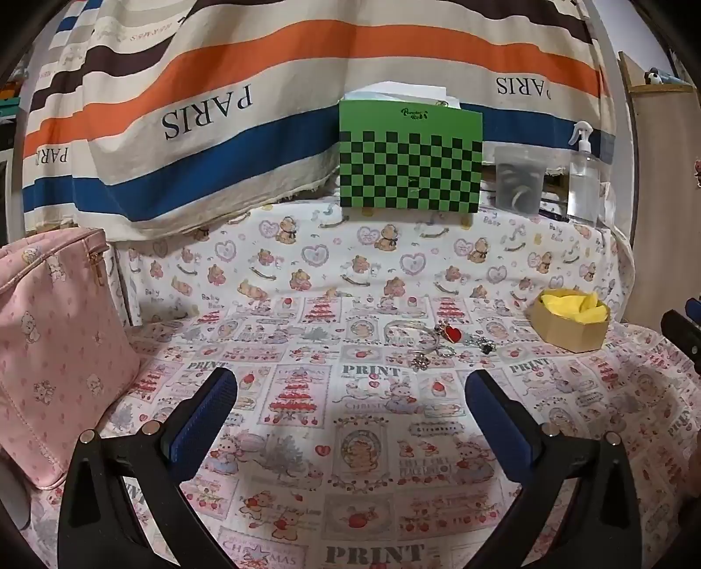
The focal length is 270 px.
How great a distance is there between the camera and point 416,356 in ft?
0.89

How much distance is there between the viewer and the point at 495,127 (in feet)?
1.19

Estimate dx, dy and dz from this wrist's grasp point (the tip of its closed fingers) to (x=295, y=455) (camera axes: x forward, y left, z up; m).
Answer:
(0.031, 0.038, -0.081)

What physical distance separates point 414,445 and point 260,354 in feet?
0.60

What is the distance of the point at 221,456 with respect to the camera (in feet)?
0.51

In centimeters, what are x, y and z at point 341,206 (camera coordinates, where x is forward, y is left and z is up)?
(31.1, 0.8, 10.3)

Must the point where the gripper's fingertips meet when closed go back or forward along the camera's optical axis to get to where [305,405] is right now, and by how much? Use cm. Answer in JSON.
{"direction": "forward", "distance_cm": 7.3}

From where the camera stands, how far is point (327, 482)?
0.468 ft

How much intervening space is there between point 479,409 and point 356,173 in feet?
0.91

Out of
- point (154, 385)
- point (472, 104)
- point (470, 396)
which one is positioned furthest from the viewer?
point (472, 104)

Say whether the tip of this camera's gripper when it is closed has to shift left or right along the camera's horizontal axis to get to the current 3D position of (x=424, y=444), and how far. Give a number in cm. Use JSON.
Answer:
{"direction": "right", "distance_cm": 5.5}

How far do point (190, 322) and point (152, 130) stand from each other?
0.28 m

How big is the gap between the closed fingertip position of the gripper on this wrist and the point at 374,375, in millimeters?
118

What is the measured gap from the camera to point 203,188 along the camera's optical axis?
29.1 centimetres

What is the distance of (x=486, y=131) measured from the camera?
0.36m

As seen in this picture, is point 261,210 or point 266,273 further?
point 266,273

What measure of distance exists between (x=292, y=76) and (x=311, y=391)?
36.0cm

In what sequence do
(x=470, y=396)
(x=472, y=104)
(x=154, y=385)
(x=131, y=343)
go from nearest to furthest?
(x=470, y=396), (x=154, y=385), (x=131, y=343), (x=472, y=104)

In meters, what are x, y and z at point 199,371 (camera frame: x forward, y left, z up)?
(0.245, 0.159, -0.084)

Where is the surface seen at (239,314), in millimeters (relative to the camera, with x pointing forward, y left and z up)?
(363, 156, -32)

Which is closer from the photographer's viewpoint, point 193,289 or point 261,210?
point 261,210

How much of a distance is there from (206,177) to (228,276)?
15.2 cm

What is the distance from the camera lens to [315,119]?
305 mm

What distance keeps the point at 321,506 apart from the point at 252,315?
0.28 metres

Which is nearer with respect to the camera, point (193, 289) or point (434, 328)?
point (434, 328)

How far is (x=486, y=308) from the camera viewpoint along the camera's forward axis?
35.8 centimetres

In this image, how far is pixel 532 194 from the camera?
0.33 meters
